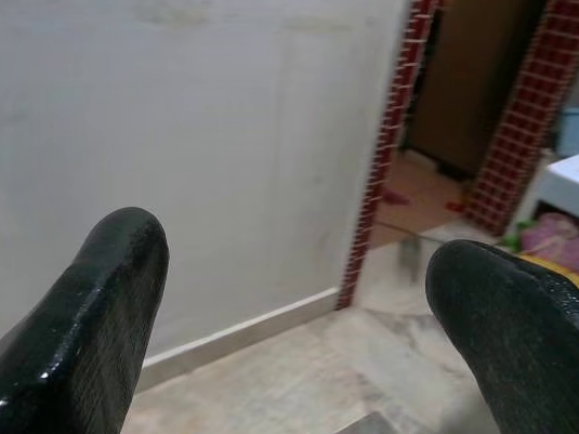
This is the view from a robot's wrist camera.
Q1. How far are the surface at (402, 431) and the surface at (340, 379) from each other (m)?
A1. 0.191 m

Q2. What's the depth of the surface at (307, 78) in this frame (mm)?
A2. 915 mm

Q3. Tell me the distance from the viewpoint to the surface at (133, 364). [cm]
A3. 8.0 cm

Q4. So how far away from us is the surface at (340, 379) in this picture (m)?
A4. 1.160 m

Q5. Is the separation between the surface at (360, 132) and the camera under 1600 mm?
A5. yes

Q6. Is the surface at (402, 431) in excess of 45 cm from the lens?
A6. yes

